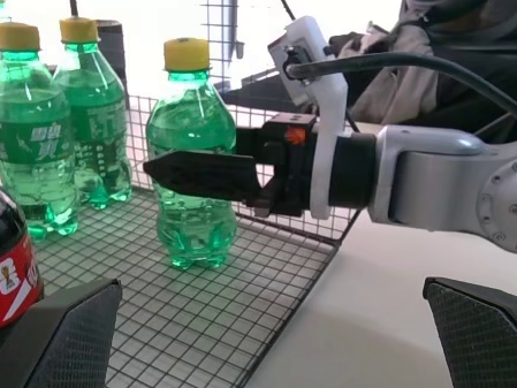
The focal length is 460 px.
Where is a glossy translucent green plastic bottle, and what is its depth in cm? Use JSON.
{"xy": [91, 86], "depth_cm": 36.6}
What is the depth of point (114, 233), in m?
0.389
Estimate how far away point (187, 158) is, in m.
0.269
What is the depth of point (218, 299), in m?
0.318
